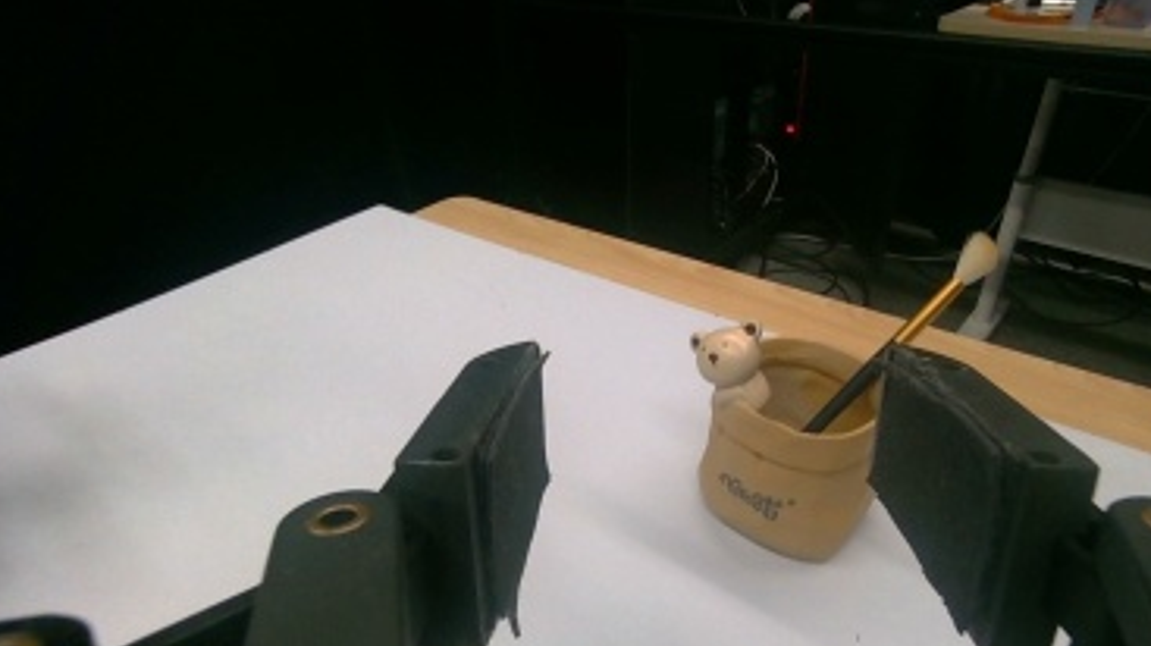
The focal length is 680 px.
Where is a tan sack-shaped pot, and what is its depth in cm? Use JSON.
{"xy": [782, 478], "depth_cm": 28.6}
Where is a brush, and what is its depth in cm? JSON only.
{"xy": [976, 258], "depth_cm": 27.9}
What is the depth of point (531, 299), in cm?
52.7
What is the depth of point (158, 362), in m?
0.472
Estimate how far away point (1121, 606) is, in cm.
6.1
